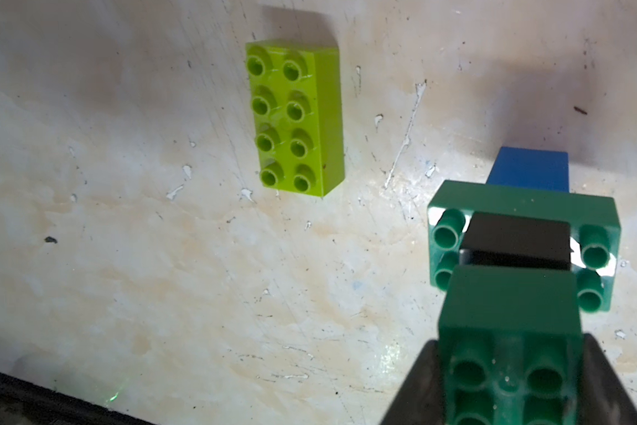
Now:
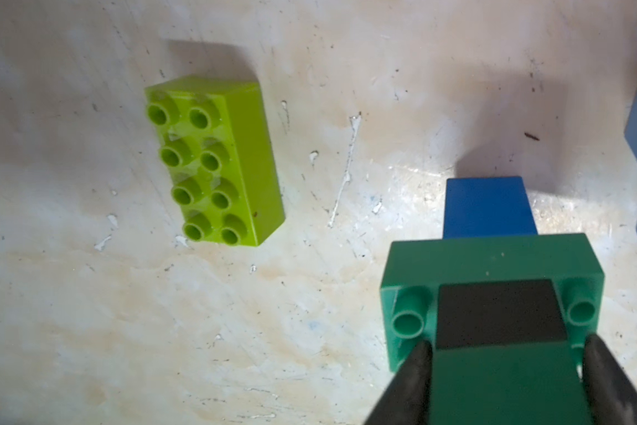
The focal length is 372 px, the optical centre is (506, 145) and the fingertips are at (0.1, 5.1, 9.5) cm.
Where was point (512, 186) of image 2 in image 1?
[557, 158]
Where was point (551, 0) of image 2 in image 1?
out of view
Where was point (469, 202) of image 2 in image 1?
[514, 164]
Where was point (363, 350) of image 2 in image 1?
[400, 314]
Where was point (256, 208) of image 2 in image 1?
[326, 160]
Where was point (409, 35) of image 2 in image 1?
[478, 10]
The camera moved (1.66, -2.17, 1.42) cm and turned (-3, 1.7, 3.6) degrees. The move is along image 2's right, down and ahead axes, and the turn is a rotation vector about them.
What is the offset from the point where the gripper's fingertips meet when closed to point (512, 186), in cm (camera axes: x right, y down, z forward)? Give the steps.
In image 1: (557, 158)
Lens distortion: small
With the camera's turn undone = (557, 158) rotated by (3, -1.7, -3.6) degrees = (546, 136)
Parallax in y = 136 − 186 = -50 px
Pixels from centre = 136 − 145 = -9 px
Depth = (focal length × move down − pixels from centre × move ahead) / parallax = (372 × (-2.17) − (-9) × 1.42) / (-50) = (-807.24 − (-12.78)) / (-50) = -794.46 / (-50) = 15.9 cm
Right of the camera ≈ 0.3 cm
Down from the camera ≈ 1.6 cm
From the fingertips = (right, down, depth) − fingertips = (0.3, 1.6, 15.9) − (0.1, 5.1, 9.5) = (0.2, -3.5, 6.4) cm
Is that point where the fingertips would close? no
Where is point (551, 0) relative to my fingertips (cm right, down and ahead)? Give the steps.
In image 1: out of view, so can't triangulate
Depth by eye ≈ 13.2 cm
Right of the camera ≈ 1.6 cm
Down from the camera ≈ -4.8 cm
From the fingertips = (right, down, depth) − fingertips = (1.6, -4.8, 13.2) − (0.1, 5.1, 9.5) = (1.5, -9.9, 3.7) cm
Is that point where the fingertips would close? no
